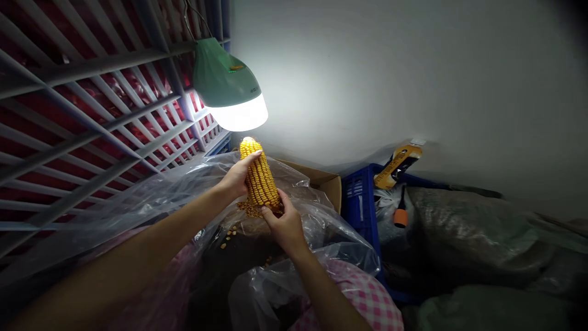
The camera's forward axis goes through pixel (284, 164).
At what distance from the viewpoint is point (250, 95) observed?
0.709 ft

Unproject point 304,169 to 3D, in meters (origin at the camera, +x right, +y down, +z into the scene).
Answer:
(0.082, 0.026, 0.581)

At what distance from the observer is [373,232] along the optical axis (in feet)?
1.23

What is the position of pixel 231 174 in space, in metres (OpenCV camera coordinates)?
(-0.090, 0.022, 0.246)

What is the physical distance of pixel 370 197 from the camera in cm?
44.0

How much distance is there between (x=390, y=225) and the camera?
0.42m

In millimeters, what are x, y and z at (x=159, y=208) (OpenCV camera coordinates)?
(-191, 88, 221)

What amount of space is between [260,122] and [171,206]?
24.5 centimetres

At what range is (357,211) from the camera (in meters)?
0.48

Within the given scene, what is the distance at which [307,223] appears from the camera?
0.44 meters

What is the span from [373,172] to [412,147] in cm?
15.5

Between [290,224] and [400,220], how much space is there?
1.221 ft

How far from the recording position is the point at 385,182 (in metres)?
0.47

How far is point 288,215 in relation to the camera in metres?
0.24

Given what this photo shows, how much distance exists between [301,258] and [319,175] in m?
0.43

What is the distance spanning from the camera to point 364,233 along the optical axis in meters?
0.40
